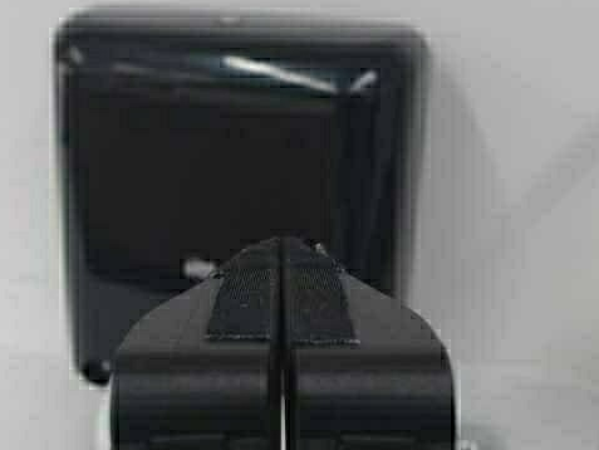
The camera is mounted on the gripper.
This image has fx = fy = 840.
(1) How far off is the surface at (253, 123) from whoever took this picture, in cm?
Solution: Its depth is about 63 cm.
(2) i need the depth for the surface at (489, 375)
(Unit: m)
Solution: Estimated at 0.82 m.
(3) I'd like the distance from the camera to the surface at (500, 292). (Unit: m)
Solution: About 0.79 m.
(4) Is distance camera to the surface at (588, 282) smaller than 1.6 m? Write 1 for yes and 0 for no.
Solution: 1
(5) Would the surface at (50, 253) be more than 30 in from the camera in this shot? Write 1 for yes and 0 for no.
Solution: 1
